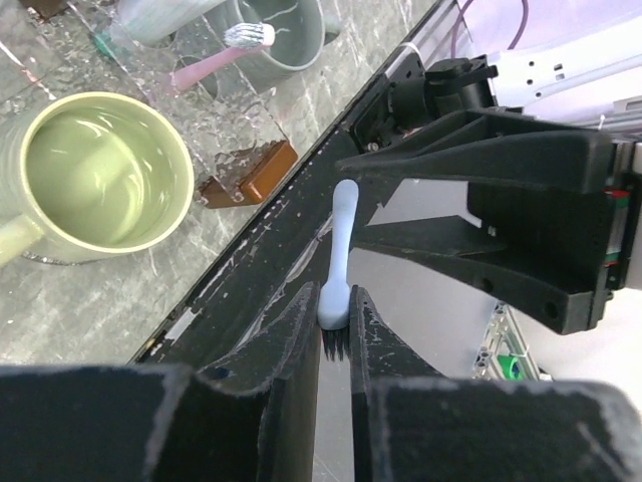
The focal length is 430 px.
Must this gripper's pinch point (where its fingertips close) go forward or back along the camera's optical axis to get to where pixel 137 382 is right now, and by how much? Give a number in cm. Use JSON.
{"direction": "back", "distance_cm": 11.4}

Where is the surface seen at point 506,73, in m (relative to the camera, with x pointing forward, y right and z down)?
(0.455, 0.202, -0.182)

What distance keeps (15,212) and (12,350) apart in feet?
0.364

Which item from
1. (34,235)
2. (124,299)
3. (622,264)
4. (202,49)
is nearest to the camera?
(622,264)

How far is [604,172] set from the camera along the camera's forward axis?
14.9cm

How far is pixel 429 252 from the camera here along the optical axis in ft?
0.685

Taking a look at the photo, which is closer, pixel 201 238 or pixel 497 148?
pixel 497 148

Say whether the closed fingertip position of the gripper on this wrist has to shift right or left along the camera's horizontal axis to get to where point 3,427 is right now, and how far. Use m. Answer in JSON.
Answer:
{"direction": "left", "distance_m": 0.030}

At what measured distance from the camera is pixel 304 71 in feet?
1.562

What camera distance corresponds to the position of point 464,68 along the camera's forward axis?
0.473 meters

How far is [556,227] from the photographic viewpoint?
0.182m

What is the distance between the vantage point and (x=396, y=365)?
8.0cm

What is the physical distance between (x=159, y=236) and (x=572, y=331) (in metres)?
0.225

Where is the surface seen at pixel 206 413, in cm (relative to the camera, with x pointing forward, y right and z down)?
(3.5, -0.9, 1.4)

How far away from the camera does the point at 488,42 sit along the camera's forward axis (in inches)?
29.25

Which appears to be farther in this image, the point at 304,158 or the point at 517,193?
the point at 304,158

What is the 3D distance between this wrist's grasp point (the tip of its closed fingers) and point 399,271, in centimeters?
45.7

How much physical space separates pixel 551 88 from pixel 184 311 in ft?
1.425

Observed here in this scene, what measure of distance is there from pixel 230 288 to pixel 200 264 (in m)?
0.038

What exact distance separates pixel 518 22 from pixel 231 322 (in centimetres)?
66.3

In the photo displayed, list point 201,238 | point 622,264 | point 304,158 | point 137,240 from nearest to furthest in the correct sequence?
point 622,264 → point 137,240 → point 201,238 → point 304,158

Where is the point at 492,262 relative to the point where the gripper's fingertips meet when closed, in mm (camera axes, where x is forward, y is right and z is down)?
(44, 72, -8)

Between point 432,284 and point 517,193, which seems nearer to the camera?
point 517,193

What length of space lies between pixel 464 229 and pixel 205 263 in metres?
0.242

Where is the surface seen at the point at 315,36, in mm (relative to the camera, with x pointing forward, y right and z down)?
(371, -4, -174)

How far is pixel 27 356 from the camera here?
30.1 cm

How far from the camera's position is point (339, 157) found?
1.681 ft
